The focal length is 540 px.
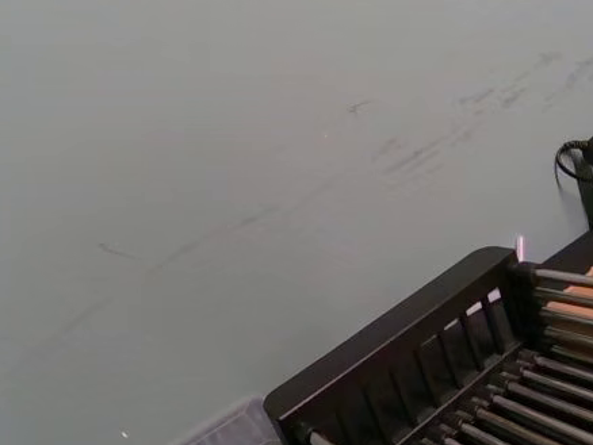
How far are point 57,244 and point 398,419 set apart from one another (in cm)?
25.9

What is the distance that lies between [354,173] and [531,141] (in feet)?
0.675

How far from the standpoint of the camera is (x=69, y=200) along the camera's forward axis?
354 mm

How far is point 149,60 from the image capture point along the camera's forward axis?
368 millimetres

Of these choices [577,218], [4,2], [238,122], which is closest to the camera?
[4,2]

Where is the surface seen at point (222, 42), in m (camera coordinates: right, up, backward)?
(-0.054, 0.131, -0.389)

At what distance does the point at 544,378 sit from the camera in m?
0.370

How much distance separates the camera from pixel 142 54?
1.199 ft

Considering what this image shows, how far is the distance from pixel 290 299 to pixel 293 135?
0.130 meters

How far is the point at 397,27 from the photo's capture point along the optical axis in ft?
1.491

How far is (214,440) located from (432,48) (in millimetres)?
371

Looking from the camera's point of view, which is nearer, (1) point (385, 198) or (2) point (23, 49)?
(2) point (23, 49)

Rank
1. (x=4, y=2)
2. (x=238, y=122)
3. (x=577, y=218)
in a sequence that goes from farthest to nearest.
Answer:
(x=577, y=218) > (x=238, y=122) > (x=4, y=2)

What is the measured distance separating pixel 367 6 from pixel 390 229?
0.187 metres

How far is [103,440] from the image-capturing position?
378 millimetres

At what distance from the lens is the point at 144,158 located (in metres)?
0.373

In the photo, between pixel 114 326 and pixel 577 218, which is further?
pixel 577 218

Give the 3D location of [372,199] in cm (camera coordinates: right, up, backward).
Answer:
(6.4, 1.9, -45.9)

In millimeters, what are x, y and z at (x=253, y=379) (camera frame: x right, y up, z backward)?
(-34, -126, -428)

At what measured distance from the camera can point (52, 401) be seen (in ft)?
1.181

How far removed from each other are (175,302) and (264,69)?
187 mm

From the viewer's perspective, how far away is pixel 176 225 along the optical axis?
388 mm

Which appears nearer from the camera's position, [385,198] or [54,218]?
[54,218]
